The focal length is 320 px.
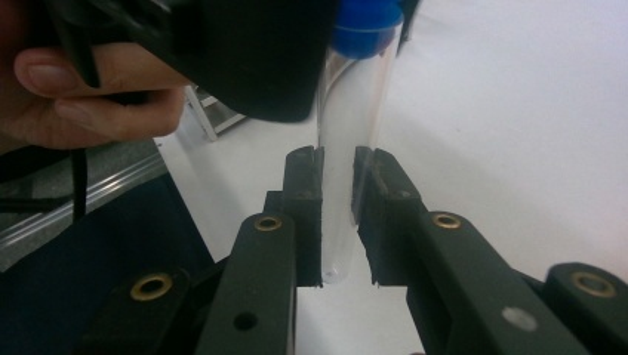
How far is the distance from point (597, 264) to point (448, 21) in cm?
29.4

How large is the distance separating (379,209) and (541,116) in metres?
0.25

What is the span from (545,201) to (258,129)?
0.747 ft

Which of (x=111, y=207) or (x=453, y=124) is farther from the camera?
(x=111, y=207)

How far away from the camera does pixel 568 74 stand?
28.2cm

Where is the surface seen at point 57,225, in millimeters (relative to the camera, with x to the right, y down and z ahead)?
(-874, 165, 1089)

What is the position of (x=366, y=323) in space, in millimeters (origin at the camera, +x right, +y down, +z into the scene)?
(30, 82, 179)

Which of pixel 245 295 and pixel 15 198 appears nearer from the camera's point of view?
pixel 245 295

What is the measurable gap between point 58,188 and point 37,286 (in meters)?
1.16

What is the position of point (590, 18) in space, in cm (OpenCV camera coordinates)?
(28.5, -16.4, 33.0)

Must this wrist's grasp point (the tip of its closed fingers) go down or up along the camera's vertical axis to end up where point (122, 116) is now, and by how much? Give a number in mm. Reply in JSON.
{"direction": "up", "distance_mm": 33}

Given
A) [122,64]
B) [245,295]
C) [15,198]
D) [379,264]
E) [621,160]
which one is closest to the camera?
[245,295]

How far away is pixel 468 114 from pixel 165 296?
0.902 ft

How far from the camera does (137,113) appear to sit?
141 mm

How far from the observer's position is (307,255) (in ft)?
0.26

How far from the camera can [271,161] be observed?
0.877ft

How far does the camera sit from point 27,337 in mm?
229

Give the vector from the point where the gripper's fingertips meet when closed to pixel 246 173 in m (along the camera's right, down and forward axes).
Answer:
(-0.063, -0.009, 0.151)

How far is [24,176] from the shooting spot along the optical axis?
3.987 feet

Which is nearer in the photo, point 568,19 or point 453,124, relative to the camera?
point 453,124

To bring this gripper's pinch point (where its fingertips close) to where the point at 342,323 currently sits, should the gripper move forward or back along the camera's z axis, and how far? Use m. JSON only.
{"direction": "forward", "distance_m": 0.068}

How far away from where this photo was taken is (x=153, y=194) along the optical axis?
0.32 metres

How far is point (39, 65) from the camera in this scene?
0.11m

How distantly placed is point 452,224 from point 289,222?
0.118ft

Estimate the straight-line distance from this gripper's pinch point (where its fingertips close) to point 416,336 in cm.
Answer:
10.9

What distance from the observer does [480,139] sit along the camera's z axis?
251 mm

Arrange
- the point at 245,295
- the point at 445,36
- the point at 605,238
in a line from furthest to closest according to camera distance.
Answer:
1. the point at 445,36
2. the point at 605,238
3. the point at 245,295
